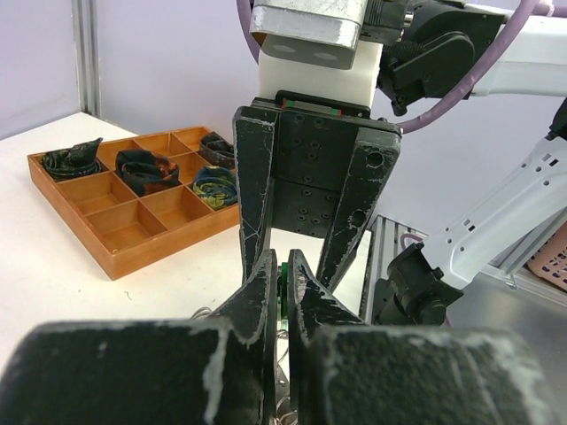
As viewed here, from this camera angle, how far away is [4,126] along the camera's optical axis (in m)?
0.65

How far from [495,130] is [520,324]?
356 mm

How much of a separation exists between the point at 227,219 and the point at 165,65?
1.285 ft

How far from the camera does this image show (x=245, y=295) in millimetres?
95

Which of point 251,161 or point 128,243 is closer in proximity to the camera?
point 251,161

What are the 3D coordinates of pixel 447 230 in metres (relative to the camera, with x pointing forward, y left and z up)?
(0.429, -0.198, -0.023)

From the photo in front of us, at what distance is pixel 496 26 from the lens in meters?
0.22

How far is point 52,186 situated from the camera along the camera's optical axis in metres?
0.50

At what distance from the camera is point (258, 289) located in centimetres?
9.9

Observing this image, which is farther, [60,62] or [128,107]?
[128,107]

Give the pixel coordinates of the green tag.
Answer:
(285, 292)

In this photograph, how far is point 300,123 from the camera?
0.17m

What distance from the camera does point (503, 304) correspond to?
0.66 meters

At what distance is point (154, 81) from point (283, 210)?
2.215 feet

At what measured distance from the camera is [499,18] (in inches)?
8.59

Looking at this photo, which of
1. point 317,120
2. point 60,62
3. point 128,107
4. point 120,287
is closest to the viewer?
point 317,120

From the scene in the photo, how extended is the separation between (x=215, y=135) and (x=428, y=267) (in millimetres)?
471

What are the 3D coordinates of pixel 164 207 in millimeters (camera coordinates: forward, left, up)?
(575, 208, 7)
